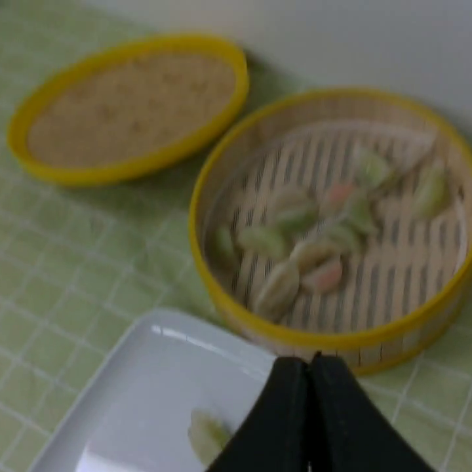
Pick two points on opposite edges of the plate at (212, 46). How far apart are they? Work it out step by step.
Actual size: about 26.3 cm
Opposite edges: (14, 155), (246, 66)
Size in pixels = sqrt((246 - 14)^2 + (155 - 66)^2) = 248 px
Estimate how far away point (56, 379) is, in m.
0.554
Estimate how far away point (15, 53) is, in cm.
81.2
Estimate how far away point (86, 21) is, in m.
0.819
